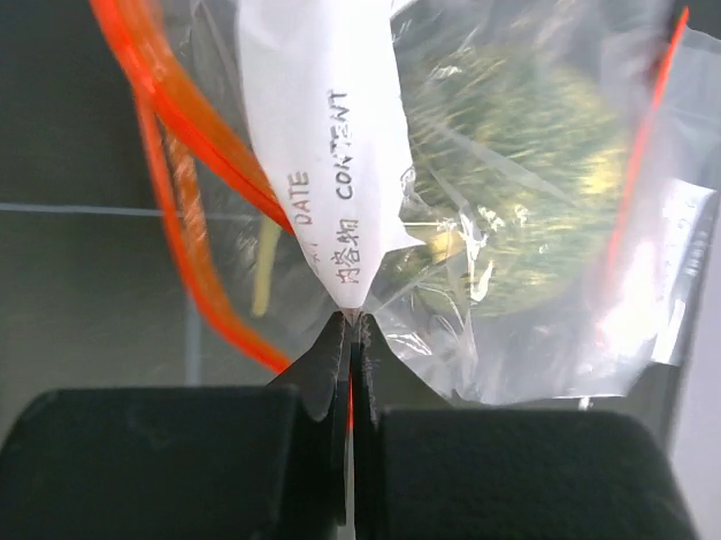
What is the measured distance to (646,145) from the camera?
0.35 m

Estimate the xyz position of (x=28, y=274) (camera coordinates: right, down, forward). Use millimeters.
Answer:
(-142, 2, 190)

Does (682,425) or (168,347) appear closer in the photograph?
(168,347)

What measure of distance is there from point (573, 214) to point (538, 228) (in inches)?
1.43

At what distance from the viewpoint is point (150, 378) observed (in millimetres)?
219

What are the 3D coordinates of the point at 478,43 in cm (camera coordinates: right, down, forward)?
(7.1, -13.7, 26.9)

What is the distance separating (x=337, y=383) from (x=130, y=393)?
0.06m

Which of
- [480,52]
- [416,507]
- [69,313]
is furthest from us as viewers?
[480,52]

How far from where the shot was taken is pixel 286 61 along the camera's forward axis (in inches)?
3.81

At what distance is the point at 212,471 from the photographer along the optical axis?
0.03 m

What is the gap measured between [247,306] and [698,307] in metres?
0.42

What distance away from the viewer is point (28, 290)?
191 millimetres

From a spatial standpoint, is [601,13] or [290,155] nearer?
[290,155]

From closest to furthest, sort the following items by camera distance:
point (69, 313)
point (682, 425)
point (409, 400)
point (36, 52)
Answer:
point (409, 400) → point (36, 52) → point (69, 313) → point (682, 425)

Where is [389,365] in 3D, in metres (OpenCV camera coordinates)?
(0.006, 0.021, 0.100)

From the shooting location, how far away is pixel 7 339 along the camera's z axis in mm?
191

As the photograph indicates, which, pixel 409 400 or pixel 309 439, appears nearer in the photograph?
pixel 309 439

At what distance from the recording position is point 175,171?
20.8 centimetres

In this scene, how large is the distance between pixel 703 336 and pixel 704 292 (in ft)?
0.15

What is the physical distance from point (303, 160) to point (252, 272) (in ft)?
0.45

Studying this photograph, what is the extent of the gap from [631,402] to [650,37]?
303 mm

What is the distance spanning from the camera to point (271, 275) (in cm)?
23.7

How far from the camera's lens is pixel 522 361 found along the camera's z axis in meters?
0.33
